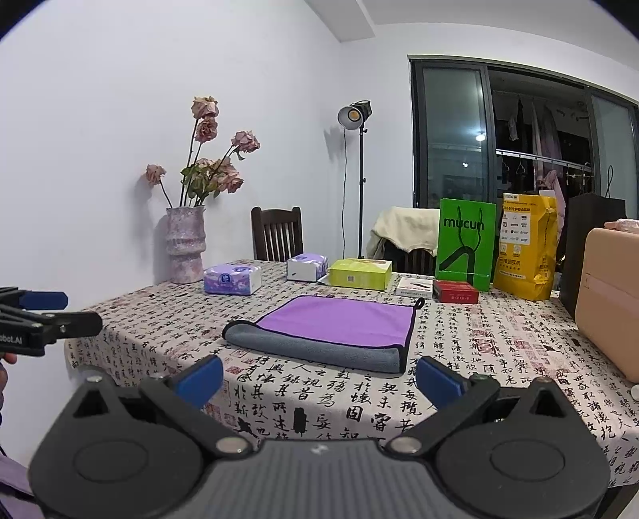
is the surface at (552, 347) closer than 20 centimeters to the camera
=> No.
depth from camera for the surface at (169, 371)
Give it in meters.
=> Around 0.436 meters.
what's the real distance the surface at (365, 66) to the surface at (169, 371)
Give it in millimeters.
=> I get 2631 millimeters.
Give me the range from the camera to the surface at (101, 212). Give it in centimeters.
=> It's about 64.4 centimeters away.
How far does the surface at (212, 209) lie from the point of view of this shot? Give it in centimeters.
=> Maybe 108.6 centimeters.
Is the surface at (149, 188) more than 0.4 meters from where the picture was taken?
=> Yes.
